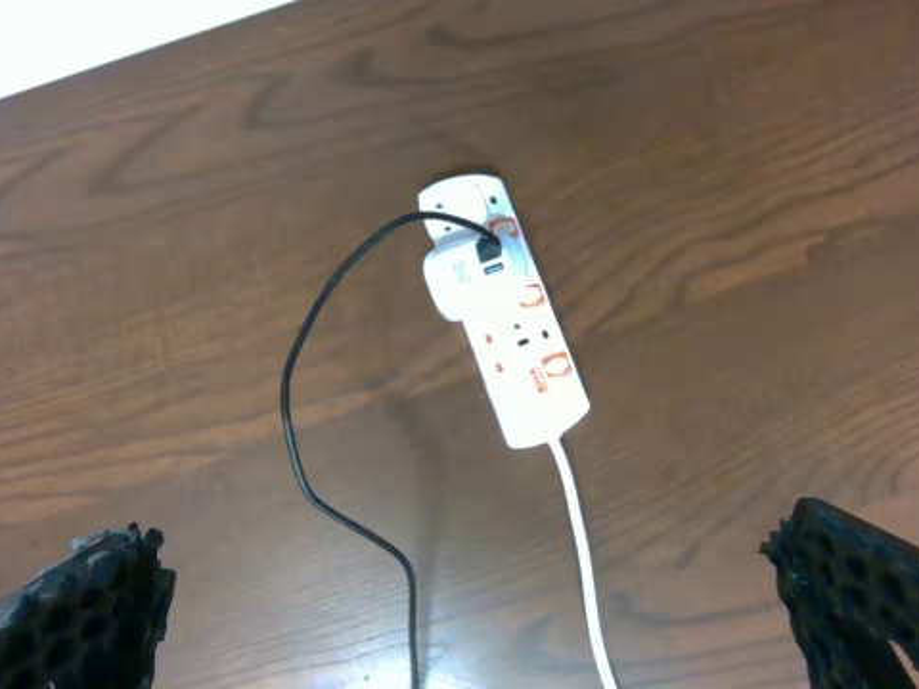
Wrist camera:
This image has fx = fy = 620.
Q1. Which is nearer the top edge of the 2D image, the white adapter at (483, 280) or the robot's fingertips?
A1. The white adapter at (483, 280).

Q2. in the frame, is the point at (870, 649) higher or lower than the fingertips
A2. Lower.

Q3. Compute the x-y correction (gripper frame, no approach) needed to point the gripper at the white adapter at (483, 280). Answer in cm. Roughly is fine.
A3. Right 2 cm, then down 7 cm.

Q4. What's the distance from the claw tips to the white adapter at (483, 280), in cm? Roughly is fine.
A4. 34 cm.

